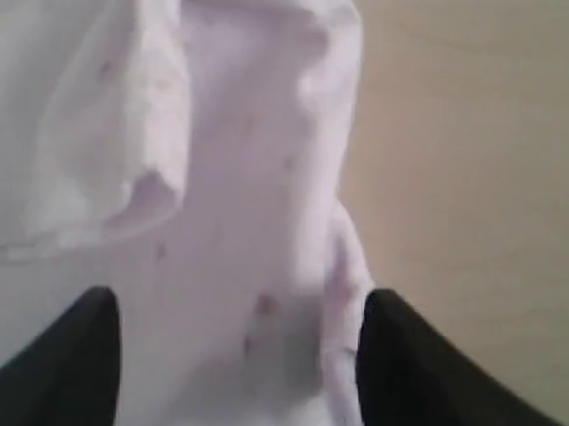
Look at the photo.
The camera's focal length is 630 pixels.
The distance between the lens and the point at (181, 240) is 18.1 centimetres.
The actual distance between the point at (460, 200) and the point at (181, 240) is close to 7.7 centimetres.
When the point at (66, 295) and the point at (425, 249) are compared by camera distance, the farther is the point at (66, 295).
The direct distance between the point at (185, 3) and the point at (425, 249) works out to 9.0 centimetres.
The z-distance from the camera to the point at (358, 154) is 16.6 centimetres.
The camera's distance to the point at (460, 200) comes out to 15.5 centimetres.
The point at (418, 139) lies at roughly 15.8 centimetres from the camera.
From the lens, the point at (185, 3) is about 16.5 centimetres away.
